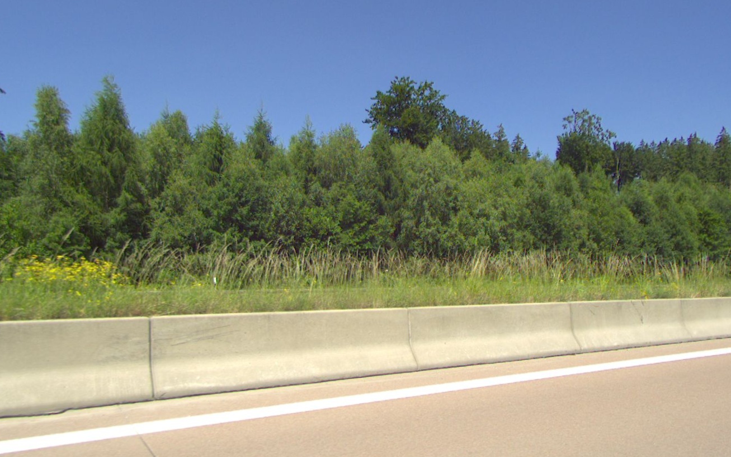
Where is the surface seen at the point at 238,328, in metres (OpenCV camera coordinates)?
(-1.48, 1.11, 6.27)

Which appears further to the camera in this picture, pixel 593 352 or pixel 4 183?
pixel 4 183

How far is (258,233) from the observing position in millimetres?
40389

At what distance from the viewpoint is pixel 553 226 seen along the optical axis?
56.0m

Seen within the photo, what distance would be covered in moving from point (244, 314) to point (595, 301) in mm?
6723

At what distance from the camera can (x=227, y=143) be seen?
43734mm

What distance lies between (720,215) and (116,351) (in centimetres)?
8932

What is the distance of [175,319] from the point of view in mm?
5877

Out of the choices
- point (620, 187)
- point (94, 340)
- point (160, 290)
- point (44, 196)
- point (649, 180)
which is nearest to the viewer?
point (94, 340)

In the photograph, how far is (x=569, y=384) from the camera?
6.72m

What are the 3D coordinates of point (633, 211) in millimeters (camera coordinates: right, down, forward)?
(33550, -1974, 72056)

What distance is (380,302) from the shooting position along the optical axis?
7.77 metres

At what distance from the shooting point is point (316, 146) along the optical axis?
46188 mm

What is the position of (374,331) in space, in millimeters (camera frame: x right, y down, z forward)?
(114, 1328, 7358)

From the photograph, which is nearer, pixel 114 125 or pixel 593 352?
pixel 593 352

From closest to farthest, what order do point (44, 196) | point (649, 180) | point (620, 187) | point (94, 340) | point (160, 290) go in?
point (94, 340) < point (160, 290) < point (44, 196) < point (620, 187) < point (649, 180)

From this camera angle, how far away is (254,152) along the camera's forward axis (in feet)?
156

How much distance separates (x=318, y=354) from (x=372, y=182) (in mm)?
43534

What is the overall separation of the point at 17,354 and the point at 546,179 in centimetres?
5810

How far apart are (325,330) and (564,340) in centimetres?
454

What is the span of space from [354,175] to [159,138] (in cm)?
1574

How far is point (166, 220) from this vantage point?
3784 centimetres

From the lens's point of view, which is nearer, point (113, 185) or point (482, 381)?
point (482, 381)
